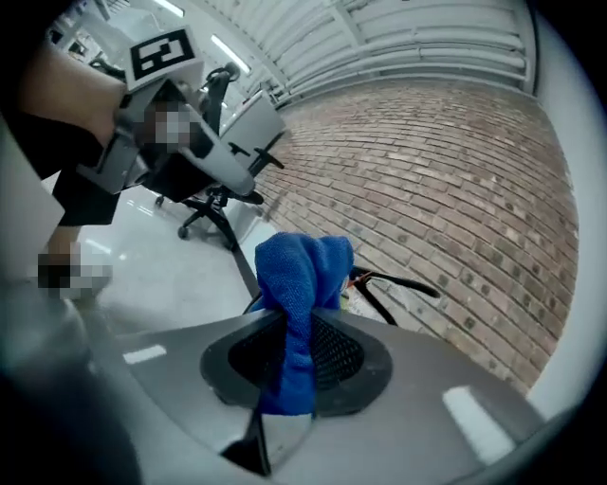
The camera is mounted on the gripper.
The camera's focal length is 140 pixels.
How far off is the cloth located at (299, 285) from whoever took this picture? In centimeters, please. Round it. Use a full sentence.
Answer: Along the camera's viewing axis, the cloth located at (299, 285) is 10 cm out.
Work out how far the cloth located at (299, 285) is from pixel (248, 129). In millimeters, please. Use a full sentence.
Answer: Pixel (248, 129) lies at a distance from the cloth located at (299, 285) of about 1883 mm.
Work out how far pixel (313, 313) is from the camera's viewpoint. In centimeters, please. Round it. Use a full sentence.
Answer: From the viewpoint of this photo, pixel (313, 313) is 10 cm away.
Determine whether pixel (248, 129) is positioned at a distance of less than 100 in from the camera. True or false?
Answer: true
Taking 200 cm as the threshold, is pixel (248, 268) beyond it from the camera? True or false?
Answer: false
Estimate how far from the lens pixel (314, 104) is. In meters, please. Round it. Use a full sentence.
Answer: Measured from the camera, pixel (314, 104) is 1.57 m away.
